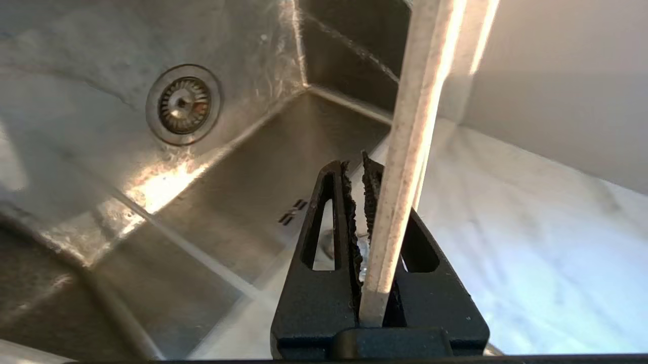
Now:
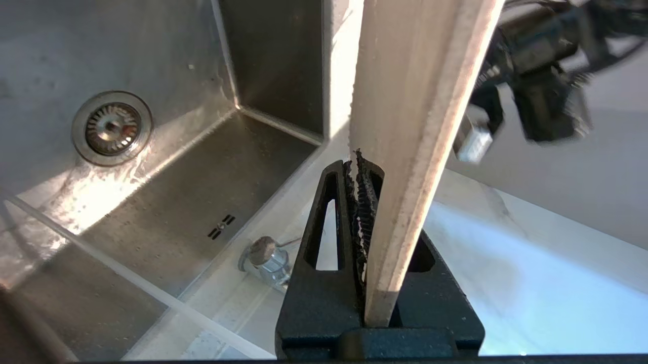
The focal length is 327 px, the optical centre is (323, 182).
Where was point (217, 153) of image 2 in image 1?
[286, 134]
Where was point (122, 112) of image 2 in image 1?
[193, 88]
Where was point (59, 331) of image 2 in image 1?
[137, 313]
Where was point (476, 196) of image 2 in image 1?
[575, 187]
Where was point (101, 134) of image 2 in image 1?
[173, 112]
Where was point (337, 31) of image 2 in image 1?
out of view
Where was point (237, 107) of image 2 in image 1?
[304, 85]
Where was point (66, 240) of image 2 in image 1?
[141, 220]
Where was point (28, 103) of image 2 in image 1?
[107, 78]
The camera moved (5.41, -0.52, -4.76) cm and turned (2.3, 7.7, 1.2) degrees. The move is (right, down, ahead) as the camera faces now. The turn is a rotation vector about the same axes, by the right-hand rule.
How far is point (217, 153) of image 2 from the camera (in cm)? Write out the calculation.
Match in image 1: (286, 134)
Lens distortion: small
With the camera's turn undone = (286, 134) rotated by (-2.3, -7.7, -1.2) degrees = (240, 148)
Shift in x = 240 − 217 = 23 px
Pixels from centre = 240 − 323 = -83 px
Depth = (focal length × move right − pixels from centre × move ahead) / shift = (327 × 5.41 − (-83) × (-4.76)) / 23 = (1769.07 − 395.08) / 23 = 1373.99 / 23 = 59.7 cm
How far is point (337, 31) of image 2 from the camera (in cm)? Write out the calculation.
Match in image 1: out of view, so can't triangulate
Depth by eye ≈ 48.7 cm
